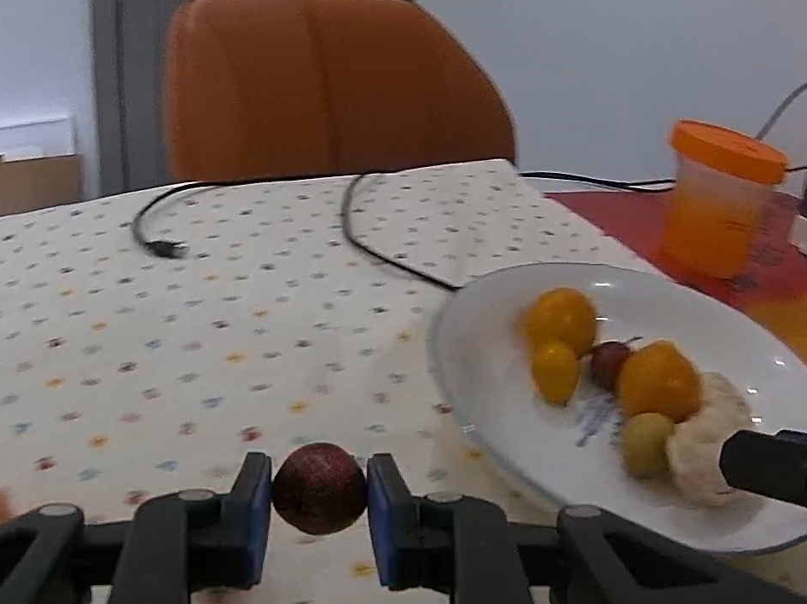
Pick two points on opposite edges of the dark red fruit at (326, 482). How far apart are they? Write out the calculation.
True size ≈ 2.0 cm
Opposite edges: (296, 527), (347, 452)
Size in the image = √((347 - 296)² + (527 - 452)²) = 91 px
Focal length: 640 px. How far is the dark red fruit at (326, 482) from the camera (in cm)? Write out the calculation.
Depth = focal length × true size / size in the image = 640 × 2.0 / 91 = 14.1 cm
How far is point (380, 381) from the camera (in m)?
0.300
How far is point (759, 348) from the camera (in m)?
0.283
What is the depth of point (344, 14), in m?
0.697
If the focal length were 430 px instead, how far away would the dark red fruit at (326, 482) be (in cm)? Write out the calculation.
Depth = focal length × true size / size in the image = 430 × 2.0 / 91 = 9.5 cm
